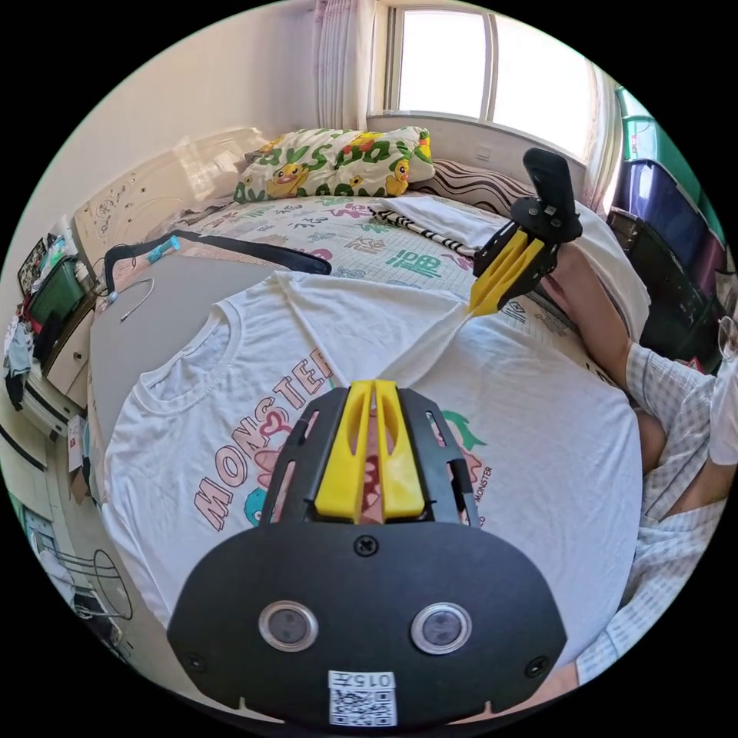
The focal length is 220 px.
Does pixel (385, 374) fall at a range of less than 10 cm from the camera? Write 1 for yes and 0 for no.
0
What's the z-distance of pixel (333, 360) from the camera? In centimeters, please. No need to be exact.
27 cm
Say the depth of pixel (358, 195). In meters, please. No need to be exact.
0.86 m
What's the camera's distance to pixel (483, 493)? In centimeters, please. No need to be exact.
18 cm
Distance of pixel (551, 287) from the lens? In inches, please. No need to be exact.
14 in
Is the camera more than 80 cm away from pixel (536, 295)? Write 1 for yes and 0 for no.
0
